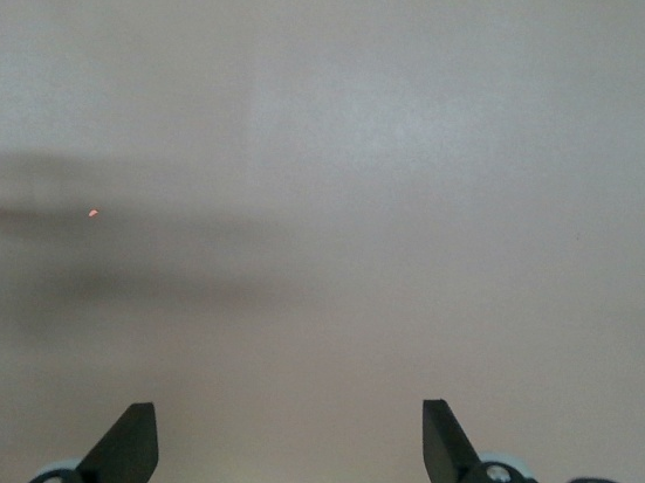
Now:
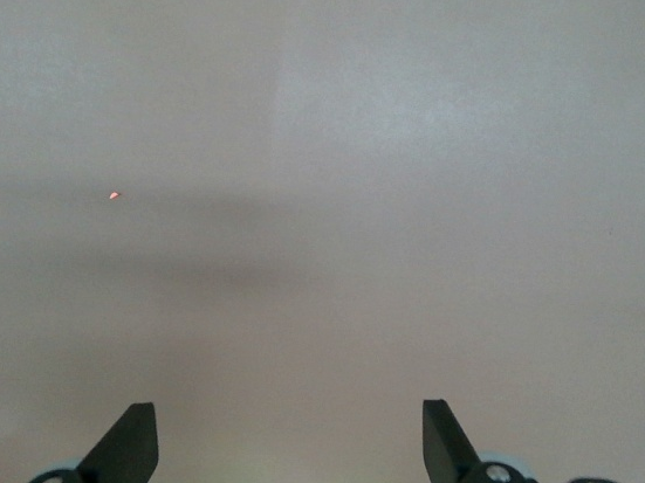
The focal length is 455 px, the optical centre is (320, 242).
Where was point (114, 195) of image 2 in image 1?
[93, 213]
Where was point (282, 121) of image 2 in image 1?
[257, 137]
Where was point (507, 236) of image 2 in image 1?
[479, 244]
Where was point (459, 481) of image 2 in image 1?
on the gripper
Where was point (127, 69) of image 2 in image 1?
[104, 90]
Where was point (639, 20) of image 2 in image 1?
[593, 36]
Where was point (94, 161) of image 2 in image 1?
[73, 180]
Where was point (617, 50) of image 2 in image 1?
[574, 64]
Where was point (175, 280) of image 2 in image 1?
[155, 295]
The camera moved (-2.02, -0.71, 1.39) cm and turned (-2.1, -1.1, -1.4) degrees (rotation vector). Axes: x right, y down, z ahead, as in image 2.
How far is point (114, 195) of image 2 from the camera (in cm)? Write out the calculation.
Match in image 1: (93, 213)
Lens distortion: small
With the camera's turn undone = (93, 213) rotated by (2.1, 1.1, 1.4) degrees = (104, 191)
Shift in x = 104 − 114 = -10 px
Pixels from centre = 104 − 320 = -216 px
Depth = (focal length × move right − pixels from centre × move ahead) / shift = (455 × (-2.02) − (-216) × 1.39) / (-10) = (-919.1 − (-300.24)) / (-10) = -618.86 / (-10) = 61.9 cm
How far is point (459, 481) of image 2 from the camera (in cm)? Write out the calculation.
Match in image 1: it moves with the camera, so can't triangulate
Estimated depth ≈ 11.3 cm
